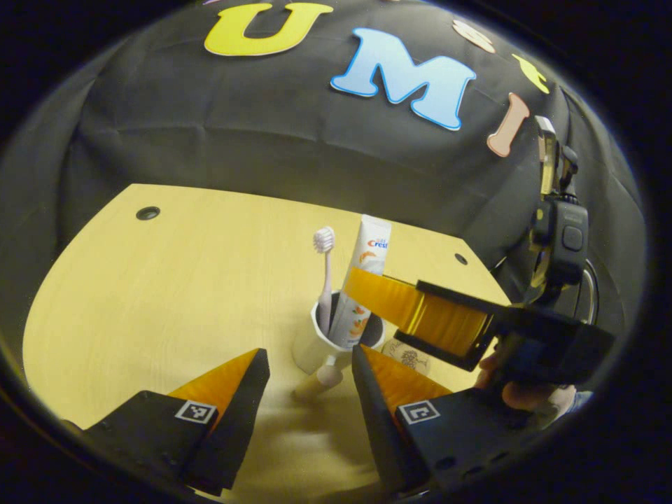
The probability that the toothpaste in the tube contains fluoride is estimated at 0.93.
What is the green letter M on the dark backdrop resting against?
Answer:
The letter M is light blue rather than green, and it is on the dark fabric backdrop.
Of the point at (173, 225) and the white cup at (317, 344), which has the smaller depth? Answer in JSON.
Answer:
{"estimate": "white cup at (317, 344)"}
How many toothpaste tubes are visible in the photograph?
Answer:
One tube
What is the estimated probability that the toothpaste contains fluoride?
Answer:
The estimated probability that the toothpaste contains fluoride is 0.93.
Can you tell how much farther the camera is from the round coaster at (409, 358) than from the toothbrush at (325, 304), in mm? Answer in JSON.
Answer:
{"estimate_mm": 116}
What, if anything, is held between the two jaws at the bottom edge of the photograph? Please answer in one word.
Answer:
Nothing
